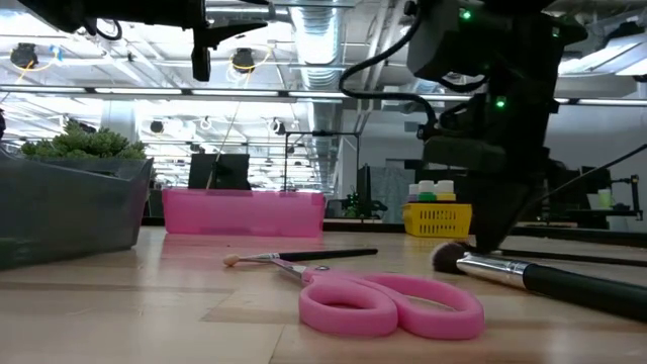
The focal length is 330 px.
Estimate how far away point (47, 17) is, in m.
0.389
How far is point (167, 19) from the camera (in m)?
0.400
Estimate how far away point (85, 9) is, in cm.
36.6
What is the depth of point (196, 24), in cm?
42.5
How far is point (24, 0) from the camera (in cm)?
35.8
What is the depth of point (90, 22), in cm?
37.8
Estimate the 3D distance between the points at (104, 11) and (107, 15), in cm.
0.7
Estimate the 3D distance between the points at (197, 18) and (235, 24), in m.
0.045
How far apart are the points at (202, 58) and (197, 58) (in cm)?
0.6
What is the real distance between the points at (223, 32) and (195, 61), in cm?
5.2
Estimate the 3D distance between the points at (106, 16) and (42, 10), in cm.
6.4
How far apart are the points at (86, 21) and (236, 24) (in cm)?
16.5
